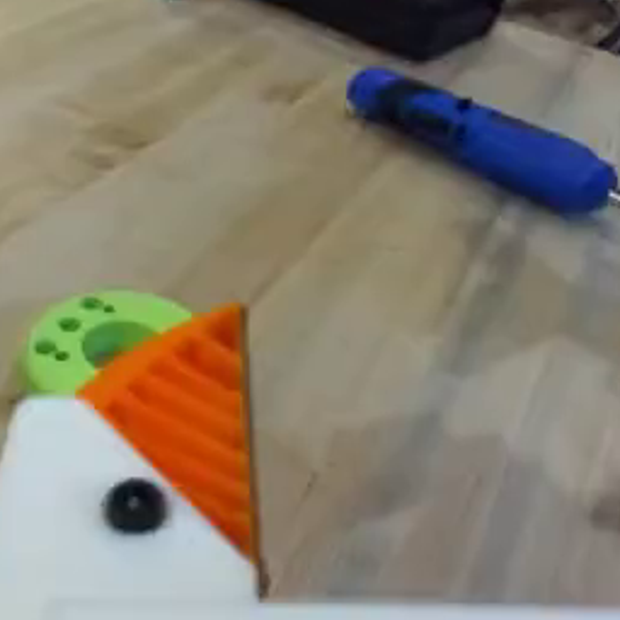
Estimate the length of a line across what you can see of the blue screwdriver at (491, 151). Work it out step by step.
Physical size ≈ 4.2 cm
Opposite edges: (481, 174), (508, 117)
Size in pixels = √((508 − 481)² + (174 − 117)²) = 63 px
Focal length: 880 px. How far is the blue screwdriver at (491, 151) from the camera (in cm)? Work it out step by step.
Depth = focal length × physical size ÷ size in pixels = 880 × 4.2 ÷ 63 = 58.7 cm
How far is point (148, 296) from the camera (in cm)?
42.8
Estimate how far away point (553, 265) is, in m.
0.554
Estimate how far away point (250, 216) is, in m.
0.543
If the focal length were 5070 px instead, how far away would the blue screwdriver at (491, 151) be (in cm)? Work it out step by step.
Depth = focal length × physical size ÷ size in pixels = 5070 × 4.2 ÷ 63 = 338.0 cm
